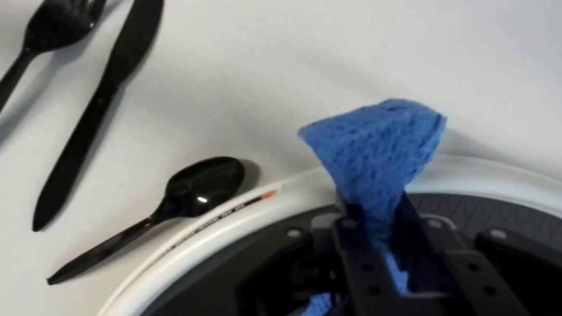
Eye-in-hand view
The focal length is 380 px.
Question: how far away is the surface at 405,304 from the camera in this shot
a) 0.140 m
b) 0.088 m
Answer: b)

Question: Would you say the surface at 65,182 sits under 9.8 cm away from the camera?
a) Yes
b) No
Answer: b)

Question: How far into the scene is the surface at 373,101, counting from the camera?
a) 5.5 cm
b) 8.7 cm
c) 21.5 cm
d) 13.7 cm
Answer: c)

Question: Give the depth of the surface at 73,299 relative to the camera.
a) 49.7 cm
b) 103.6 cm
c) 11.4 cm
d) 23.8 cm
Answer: d)

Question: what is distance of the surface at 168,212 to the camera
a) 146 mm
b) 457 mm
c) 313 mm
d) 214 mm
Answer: d)

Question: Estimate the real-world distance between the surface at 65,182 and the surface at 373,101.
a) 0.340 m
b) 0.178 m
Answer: b)

